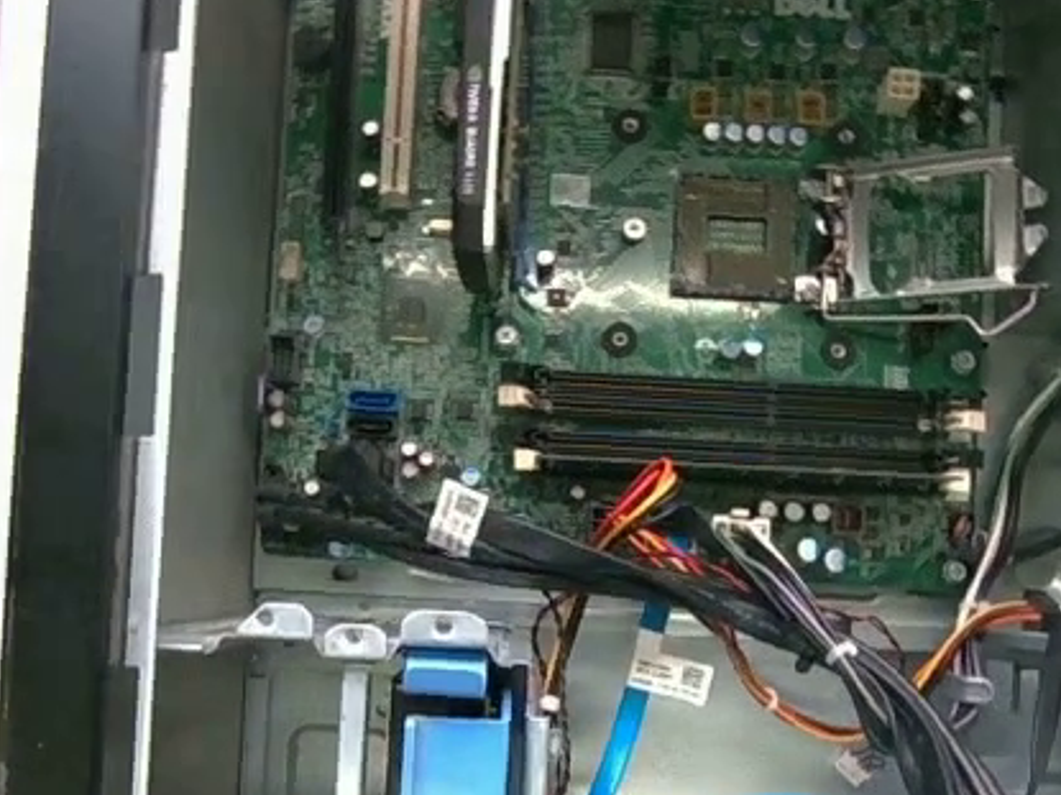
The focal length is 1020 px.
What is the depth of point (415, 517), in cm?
28.2
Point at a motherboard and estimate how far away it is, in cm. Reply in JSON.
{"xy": [645, 190], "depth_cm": 35.1}
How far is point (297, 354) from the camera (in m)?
0.340
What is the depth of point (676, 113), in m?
0.351
